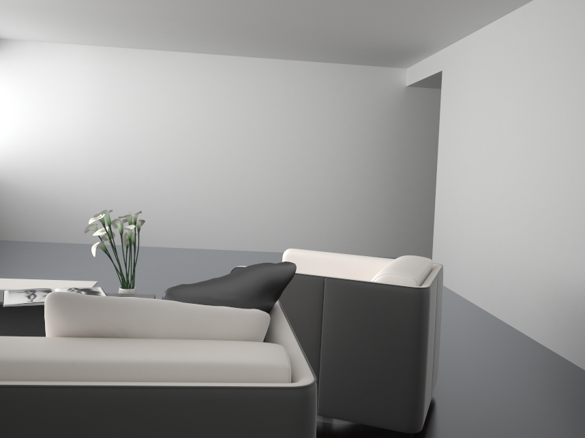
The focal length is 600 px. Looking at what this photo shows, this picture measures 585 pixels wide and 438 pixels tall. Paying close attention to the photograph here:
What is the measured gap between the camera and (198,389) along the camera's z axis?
4.37ft

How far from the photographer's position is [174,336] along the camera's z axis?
153 cm

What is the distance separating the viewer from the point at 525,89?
453cm

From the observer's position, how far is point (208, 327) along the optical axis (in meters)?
1.55

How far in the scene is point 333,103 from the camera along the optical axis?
773 centimetres

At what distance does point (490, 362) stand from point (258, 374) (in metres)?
2.78

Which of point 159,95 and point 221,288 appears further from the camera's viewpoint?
point 159,95

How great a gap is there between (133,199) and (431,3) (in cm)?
455

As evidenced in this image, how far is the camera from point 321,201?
7.84m

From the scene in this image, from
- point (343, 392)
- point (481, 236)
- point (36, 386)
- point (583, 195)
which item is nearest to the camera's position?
point (36, 386)

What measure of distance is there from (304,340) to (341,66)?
5602mm

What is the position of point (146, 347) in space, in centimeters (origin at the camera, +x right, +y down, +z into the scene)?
(-34, 29, 143)

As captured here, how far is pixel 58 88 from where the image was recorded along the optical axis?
7398 millimetres

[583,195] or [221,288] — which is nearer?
[221,288]

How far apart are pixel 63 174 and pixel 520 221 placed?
548 centimetres

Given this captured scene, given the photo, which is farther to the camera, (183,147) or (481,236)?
(183,147)

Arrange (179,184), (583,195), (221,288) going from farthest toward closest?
(179,184)
(583,195)
(221,288)

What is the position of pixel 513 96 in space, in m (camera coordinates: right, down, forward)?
(1.77, -0.98, 4.72)

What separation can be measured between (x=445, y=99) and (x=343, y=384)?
4.34 m

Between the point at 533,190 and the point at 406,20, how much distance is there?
76.2 inches

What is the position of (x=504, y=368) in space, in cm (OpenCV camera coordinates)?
(126, 89, 370)

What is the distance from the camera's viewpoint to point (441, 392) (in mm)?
3258

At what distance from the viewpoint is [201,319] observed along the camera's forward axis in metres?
1.54
